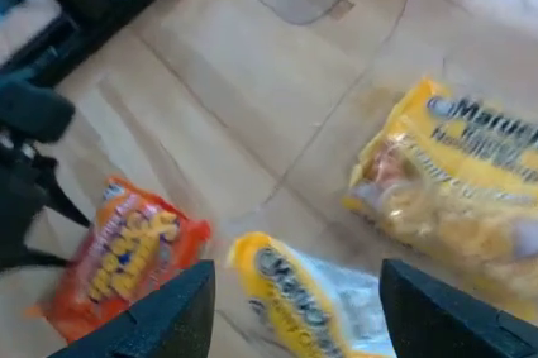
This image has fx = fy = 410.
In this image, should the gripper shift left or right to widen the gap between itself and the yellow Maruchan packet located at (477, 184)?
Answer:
left
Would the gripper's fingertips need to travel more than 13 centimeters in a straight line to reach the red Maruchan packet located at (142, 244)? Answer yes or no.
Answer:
yes
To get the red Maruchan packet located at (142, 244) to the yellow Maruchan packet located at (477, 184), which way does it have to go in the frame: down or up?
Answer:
up
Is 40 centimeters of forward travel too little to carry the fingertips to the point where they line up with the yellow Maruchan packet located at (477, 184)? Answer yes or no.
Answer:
no
